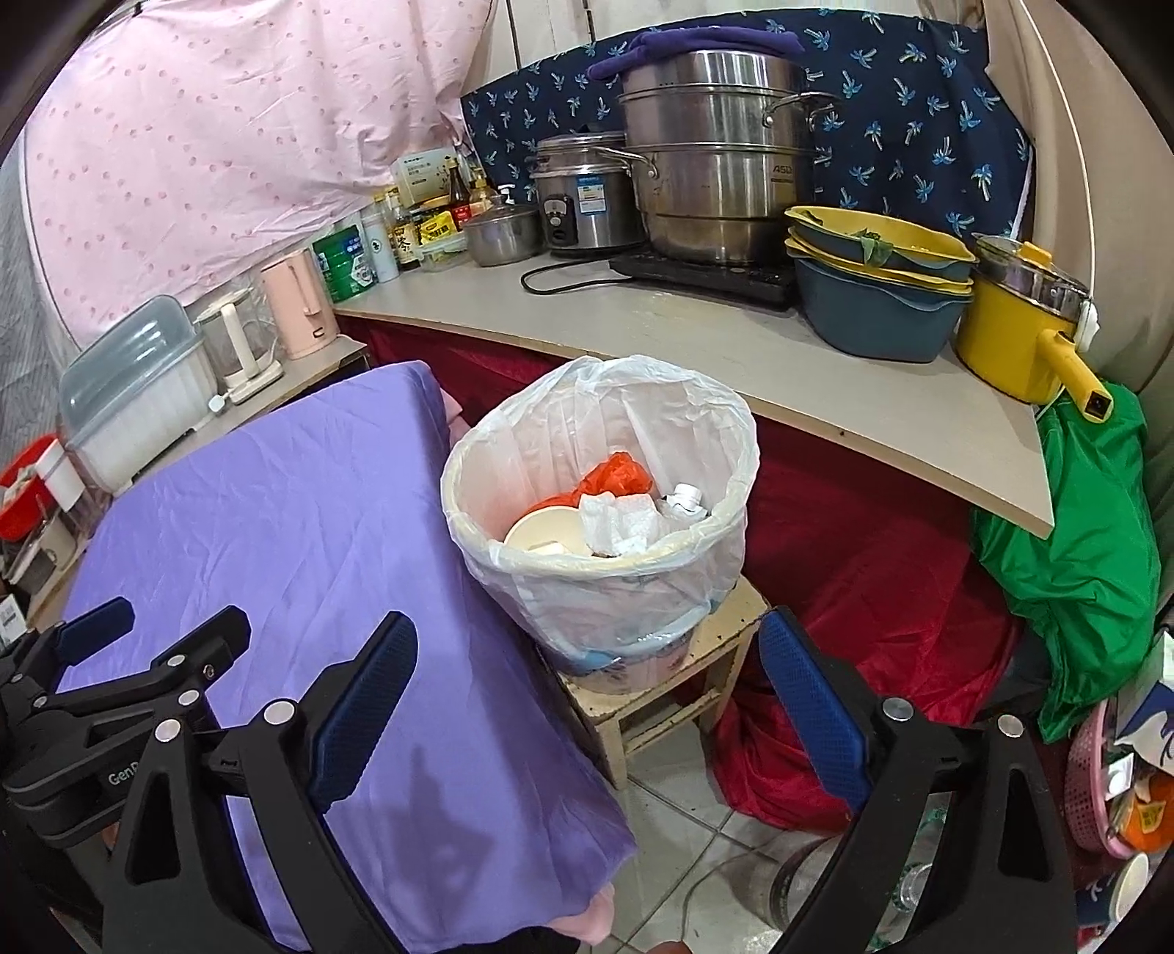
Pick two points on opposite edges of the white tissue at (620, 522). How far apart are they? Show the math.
Physical span ≈ 5.8 cm
Opposite edges: (583, 529), (662, 516)
Apparent span = sqrt((662 - 583)^2 + (529 - 516)^2) = 80 px
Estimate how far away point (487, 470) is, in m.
0.410
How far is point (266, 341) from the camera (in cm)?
82.1
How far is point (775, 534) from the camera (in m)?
0.557
